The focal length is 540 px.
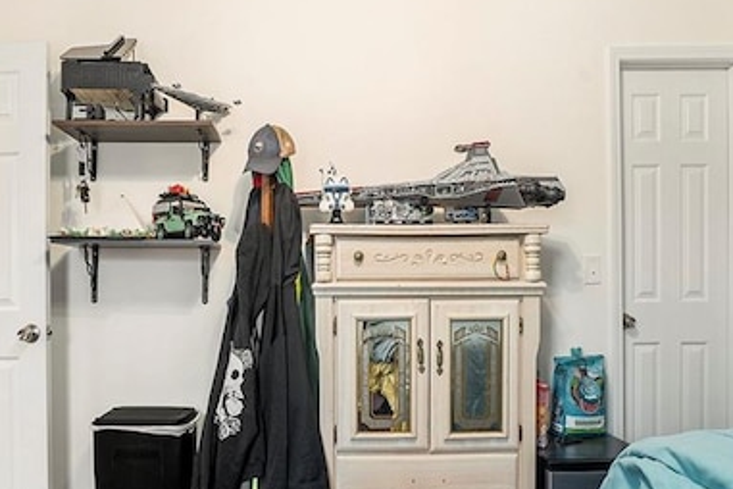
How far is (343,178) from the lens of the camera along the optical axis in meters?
2.23

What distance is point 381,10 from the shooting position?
95.7 inches

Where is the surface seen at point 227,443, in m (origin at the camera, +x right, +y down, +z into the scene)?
(-0.50, 0.71, 1.85)

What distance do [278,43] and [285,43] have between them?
3 cm

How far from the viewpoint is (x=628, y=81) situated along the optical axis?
2537mm

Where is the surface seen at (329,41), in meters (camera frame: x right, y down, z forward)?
(-0.16, -0.85, 2.40)

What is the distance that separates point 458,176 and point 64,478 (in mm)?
2059

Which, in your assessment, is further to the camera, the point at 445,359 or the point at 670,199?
the point at 670,199

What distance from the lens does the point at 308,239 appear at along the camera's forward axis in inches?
87.4

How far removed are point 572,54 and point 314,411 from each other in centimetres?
186

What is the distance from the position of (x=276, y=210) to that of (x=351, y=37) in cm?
89

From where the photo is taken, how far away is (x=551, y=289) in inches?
94.7

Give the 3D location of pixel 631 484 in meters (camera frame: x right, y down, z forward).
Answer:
(0.52, 0.47, 1.05)

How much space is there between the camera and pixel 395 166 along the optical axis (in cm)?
238

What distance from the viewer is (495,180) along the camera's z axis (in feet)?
6.79

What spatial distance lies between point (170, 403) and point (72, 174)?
3.50ft

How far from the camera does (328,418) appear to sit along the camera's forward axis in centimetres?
189

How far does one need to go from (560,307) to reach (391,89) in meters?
1.19

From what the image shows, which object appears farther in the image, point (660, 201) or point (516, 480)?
point (660, 201)

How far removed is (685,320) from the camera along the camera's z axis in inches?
98.0
